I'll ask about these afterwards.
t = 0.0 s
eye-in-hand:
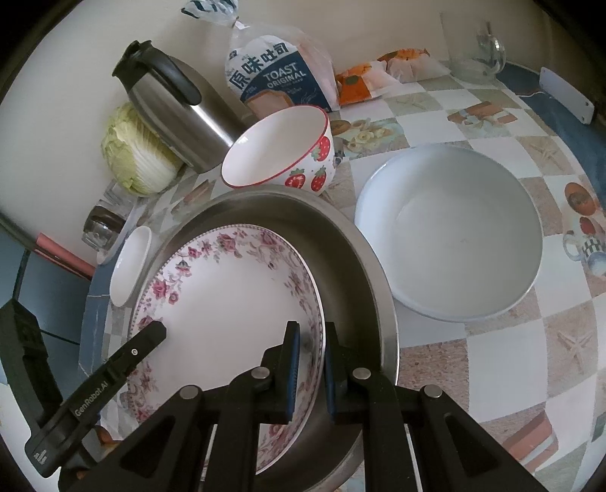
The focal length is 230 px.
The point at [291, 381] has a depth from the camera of 77 mm.
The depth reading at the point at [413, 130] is 205 mm.
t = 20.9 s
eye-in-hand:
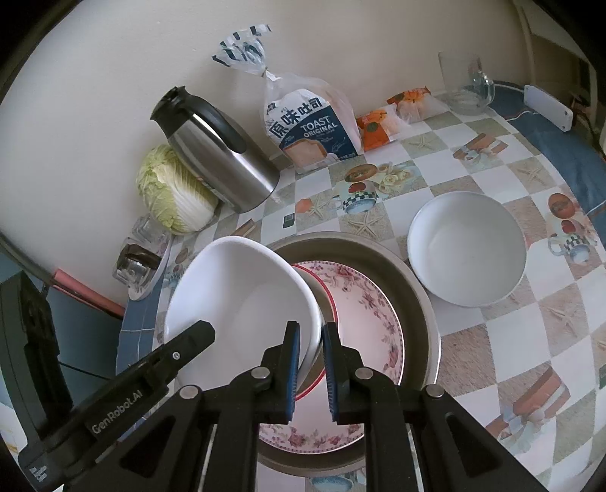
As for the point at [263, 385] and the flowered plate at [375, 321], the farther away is the flowered plate at [375, 321].
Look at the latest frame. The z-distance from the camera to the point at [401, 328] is 167 mm.
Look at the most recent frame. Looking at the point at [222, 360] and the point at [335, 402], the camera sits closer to the point at [335, 402].
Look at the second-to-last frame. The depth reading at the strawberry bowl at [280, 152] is 237 mm.
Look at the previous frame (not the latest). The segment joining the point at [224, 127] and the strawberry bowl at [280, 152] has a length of 165 mm.
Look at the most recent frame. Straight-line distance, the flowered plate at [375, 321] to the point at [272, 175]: 343 mm.
